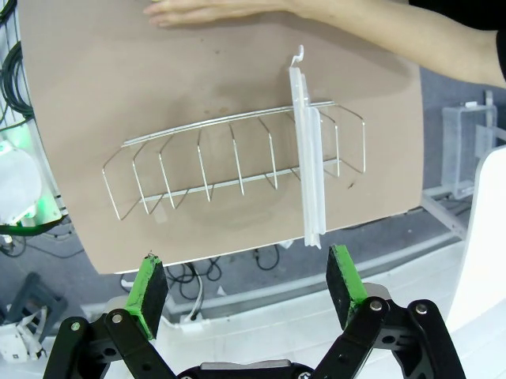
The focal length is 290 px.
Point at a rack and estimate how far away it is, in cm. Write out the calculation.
Position in the image: (208, 187)
Edges: (194, 123), (209, 201)
Size in pixels = √((209 - 194)² + (201 - 123)²) = 79 px
Real size ≈ 11.4 cm
Depth = focal length × real size / size in pixels = 290 × 11.4 / 79 = 41.8 cm
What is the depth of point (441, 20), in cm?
24.6
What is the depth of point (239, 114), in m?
0.376
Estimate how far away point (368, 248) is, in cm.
165.3
